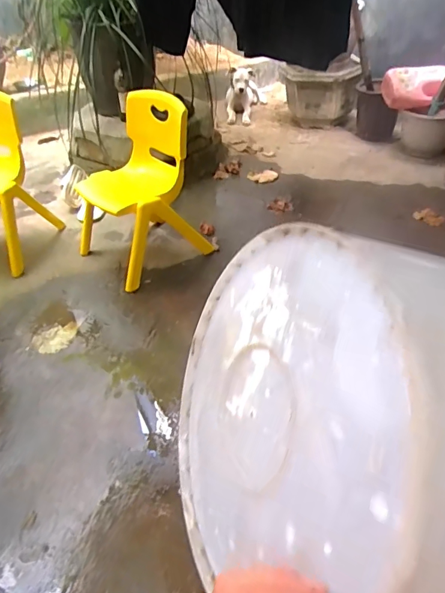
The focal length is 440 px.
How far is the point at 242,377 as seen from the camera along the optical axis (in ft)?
1.060

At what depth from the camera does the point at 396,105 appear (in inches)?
73.87

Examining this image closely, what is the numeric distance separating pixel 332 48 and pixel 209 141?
91.1 cm

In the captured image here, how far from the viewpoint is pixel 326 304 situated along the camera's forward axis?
0.257 meters

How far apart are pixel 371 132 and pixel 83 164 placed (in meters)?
1.369

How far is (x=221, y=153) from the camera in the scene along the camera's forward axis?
199.6 centimetres

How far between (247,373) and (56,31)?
1.786 metres

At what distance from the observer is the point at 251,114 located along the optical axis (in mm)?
2430

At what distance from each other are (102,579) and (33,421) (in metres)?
0.394

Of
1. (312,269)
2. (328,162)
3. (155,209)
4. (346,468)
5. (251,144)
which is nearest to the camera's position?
(346,468)

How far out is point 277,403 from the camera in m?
0.280

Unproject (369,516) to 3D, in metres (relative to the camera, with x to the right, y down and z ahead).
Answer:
(0.068, 0.101, 0.210)

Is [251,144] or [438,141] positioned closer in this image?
[438,141]

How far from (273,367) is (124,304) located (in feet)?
3.657

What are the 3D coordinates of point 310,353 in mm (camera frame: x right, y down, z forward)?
(51, 33, 260)

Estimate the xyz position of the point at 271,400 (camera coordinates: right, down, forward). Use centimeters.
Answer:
(3.1, 6.6, 28.6)

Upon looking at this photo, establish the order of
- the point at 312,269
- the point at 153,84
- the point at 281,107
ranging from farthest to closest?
the point at 281,107 → the point at 153,84 → the point at 312,269

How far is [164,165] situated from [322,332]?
4.081 feet

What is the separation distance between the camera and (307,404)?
9.98 inches

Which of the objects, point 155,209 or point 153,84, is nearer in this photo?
point 155,209

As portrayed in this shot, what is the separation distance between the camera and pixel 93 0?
1.574 meters

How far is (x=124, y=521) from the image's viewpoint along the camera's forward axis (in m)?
0.850
